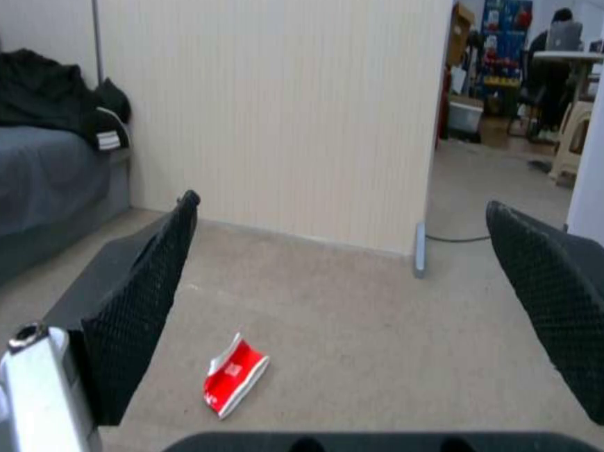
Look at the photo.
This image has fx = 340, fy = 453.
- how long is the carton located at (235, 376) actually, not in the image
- About 15.1 centimeters
